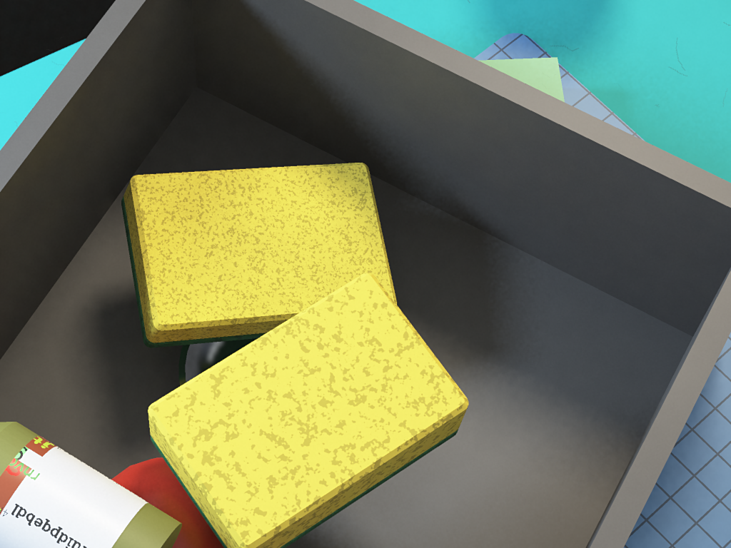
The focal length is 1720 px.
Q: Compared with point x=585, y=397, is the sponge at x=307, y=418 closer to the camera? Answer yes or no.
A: Yes.
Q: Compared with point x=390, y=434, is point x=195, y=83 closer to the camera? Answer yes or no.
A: No.
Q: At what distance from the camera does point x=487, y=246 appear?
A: 84.1cm.
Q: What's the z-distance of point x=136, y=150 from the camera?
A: 83.6cm.
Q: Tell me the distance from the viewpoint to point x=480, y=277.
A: 83.3cm.
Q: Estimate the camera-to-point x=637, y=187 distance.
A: 74.6cm.
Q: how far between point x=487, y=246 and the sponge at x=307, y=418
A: 20.0cm.
